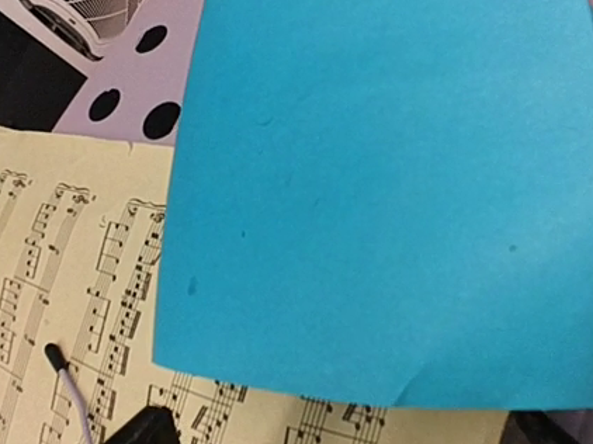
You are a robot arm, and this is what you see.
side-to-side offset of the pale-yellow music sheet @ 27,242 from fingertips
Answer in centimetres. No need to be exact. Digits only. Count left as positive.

13

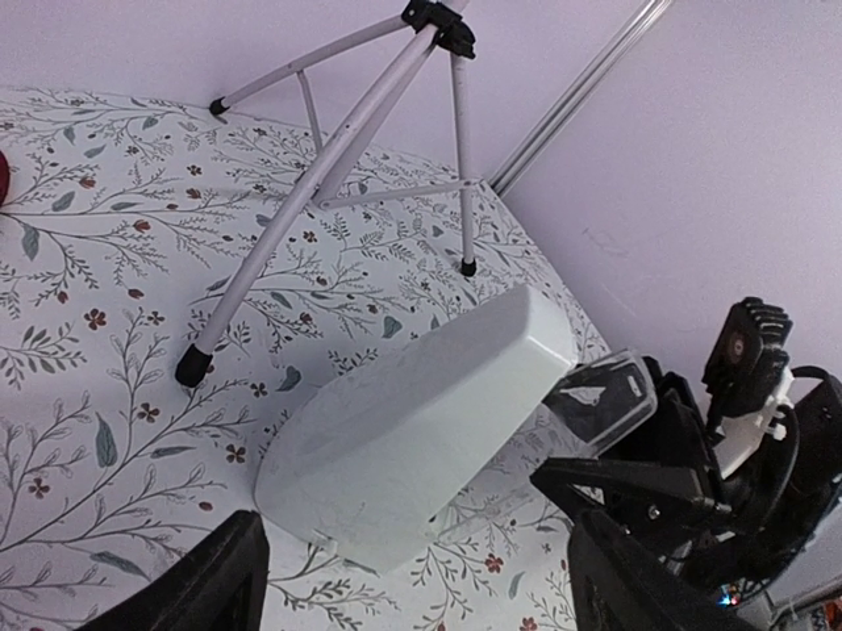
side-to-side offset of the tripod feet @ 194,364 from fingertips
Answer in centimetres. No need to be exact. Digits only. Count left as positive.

14

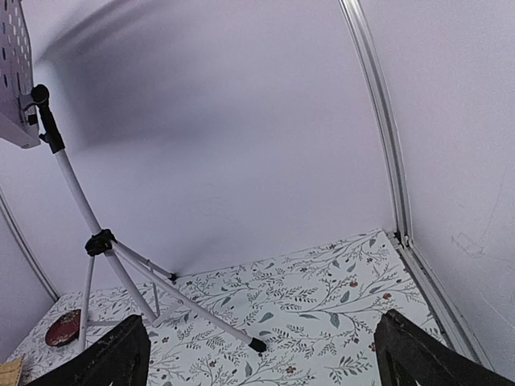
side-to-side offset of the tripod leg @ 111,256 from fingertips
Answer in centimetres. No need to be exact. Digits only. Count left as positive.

25

